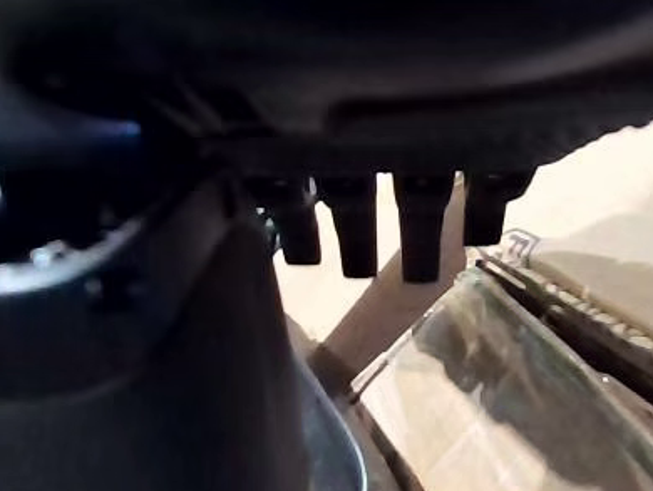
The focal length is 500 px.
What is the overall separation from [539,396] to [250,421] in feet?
0.325

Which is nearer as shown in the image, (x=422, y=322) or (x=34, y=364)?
(x=34, y=364)

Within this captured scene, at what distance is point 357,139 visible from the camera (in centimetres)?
6.1

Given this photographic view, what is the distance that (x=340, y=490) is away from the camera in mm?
122

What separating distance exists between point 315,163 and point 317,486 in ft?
0.292

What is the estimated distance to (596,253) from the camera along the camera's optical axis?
150 millimetres

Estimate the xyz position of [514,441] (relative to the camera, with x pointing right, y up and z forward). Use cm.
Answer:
(5.1, -5.3, 13.3)

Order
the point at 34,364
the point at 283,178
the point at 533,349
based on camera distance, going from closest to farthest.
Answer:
the point at 34,364
the point at 283,178
the point at 533,349

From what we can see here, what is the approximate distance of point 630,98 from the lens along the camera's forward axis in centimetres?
5.6

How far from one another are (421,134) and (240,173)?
2.2 cm

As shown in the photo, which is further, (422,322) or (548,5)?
(422,322)

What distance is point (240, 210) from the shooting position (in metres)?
0.062

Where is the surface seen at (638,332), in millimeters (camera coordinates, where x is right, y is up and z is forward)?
(79, -22, 125)

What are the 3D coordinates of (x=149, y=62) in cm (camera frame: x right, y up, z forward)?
(-1.7, 1.8, 5.1)

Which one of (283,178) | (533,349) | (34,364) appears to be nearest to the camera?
(34,364)

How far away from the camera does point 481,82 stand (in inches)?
2.14

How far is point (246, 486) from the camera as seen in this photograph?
0.206ft

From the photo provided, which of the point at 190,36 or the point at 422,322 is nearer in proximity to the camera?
the point at 190,36

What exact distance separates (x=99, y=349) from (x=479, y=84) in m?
0.047

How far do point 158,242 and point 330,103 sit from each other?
2.3 centimetres

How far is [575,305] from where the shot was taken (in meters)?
0.141

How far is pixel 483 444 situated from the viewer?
0.139 metres
